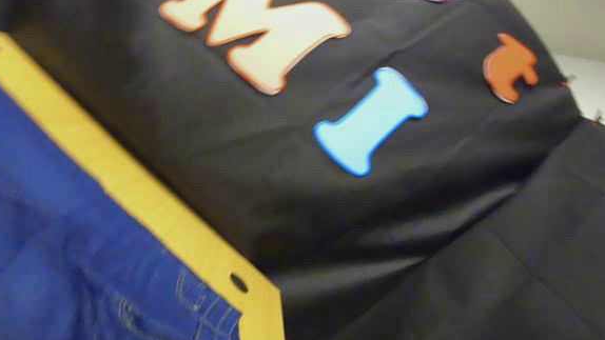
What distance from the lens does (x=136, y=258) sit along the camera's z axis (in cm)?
41.6

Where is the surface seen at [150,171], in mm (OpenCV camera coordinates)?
(-358, -7, 743)

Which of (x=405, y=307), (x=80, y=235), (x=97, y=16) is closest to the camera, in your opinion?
(x=80, y=235)

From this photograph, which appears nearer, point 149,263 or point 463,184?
point 149,263

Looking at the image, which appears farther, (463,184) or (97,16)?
(463,184)

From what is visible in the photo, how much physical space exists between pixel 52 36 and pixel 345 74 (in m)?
0.71

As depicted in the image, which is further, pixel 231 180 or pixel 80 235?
pixel 231 180

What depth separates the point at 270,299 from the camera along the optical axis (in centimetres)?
72.5

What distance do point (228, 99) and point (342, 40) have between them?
297 millimetres

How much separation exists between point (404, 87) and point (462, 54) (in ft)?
0.72

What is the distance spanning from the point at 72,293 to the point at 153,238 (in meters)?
0.25

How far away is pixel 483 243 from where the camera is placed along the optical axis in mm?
848

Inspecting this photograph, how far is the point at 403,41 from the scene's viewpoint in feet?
2.39

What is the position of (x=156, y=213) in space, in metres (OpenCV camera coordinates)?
(-0.288, 0.091, 0.615)

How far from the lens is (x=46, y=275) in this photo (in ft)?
0.79

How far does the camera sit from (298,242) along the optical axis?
83.0cm

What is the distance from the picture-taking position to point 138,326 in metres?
0.30

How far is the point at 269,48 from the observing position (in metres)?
0.69

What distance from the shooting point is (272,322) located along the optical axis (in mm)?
624

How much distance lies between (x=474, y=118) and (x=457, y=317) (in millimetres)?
584

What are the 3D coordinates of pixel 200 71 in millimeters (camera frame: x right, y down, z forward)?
(-212, -257, 696)

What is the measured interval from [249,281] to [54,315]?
535 mm

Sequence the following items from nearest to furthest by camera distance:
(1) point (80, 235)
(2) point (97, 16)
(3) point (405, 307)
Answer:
(1) point (80, 235) → (2) point (97, 16) → (3) point (405, 307)
